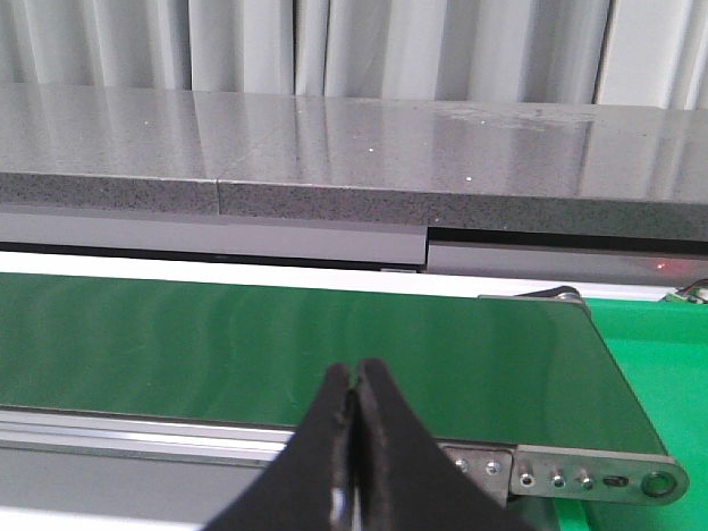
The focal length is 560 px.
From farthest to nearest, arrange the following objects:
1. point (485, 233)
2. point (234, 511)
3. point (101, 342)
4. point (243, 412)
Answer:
point (485, 233)
point (101, 342)
point (243, 412)
point (234, 511)

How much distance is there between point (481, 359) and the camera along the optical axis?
1.124 feet

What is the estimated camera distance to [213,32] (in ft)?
3.603

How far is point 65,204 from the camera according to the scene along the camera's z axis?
1.951 ft

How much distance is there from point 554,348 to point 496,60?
0.861 meters

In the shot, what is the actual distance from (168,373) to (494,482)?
0.187 m

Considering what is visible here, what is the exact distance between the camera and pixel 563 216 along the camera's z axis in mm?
558

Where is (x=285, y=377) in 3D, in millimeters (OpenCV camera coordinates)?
(-40, 64, 324)

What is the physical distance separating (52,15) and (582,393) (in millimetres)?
1239

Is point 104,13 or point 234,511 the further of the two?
point 104,13

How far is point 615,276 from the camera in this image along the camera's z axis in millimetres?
599

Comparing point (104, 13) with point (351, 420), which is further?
point (104, 13)

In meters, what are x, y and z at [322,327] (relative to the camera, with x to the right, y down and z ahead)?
(-0.021, 0.041, 0.372)

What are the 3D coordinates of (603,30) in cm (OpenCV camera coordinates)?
(46.7, -44.2, 105.0)

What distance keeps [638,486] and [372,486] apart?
0.822 feet

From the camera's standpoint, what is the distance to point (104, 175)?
1.903ft

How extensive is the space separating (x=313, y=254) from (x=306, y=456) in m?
0.540

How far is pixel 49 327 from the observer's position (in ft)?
1.199

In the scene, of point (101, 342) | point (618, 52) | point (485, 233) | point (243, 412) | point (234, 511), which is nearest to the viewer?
point (234, 511)

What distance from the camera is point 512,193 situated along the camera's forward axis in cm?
56.0

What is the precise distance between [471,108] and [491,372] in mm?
773

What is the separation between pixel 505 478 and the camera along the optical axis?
0.925ft

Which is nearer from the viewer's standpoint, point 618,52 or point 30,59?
point 618,52
